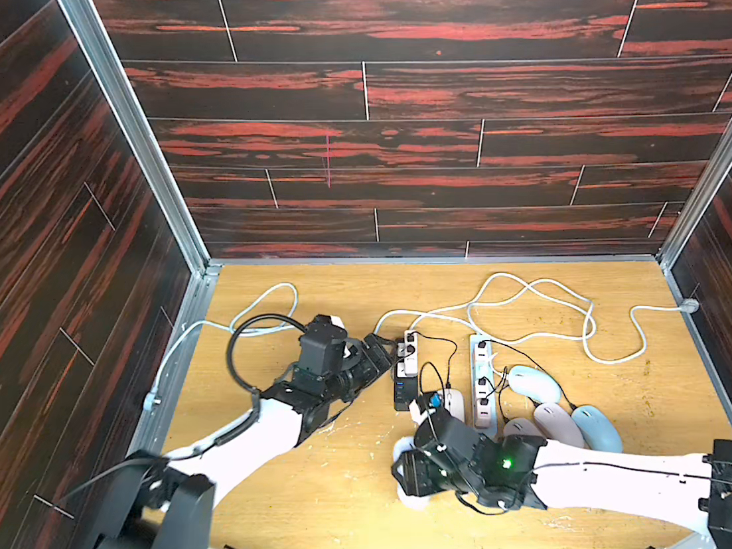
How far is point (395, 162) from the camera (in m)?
1.026
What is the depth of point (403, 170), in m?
1.042
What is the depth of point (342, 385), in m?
0.745
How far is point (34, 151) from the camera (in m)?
0.721
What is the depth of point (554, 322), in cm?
110.7
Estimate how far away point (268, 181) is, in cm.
106.7
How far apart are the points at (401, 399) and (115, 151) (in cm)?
72.4
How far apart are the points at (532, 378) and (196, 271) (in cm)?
87.7
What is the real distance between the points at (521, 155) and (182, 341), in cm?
84.7
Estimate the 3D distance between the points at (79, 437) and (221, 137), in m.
0.615
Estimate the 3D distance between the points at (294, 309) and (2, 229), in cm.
55.7
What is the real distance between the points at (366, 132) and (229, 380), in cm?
54.4
